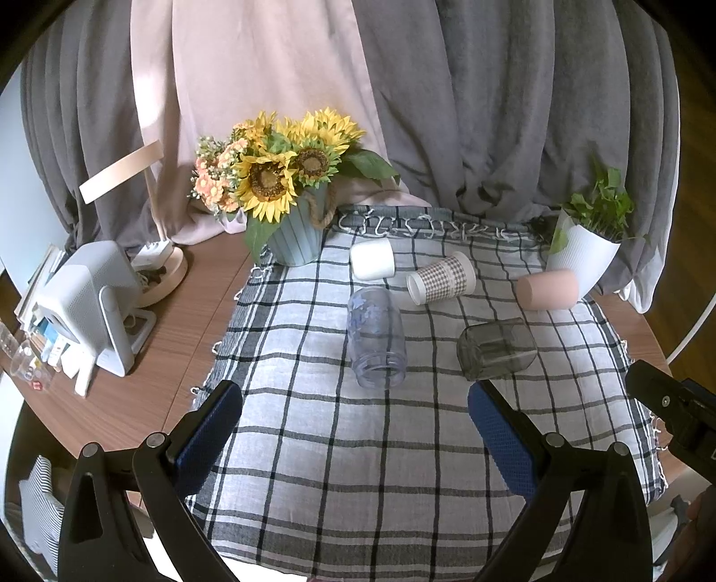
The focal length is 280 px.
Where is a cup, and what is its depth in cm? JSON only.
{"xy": [376, 340], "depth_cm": 30.4}
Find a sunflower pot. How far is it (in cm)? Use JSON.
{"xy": [296, 243], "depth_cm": 46.6}
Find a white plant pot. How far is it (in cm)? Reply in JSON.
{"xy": [582, 251], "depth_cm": 35.7}
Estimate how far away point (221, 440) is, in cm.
8.2
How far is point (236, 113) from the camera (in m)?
0.390
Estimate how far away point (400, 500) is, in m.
0.233
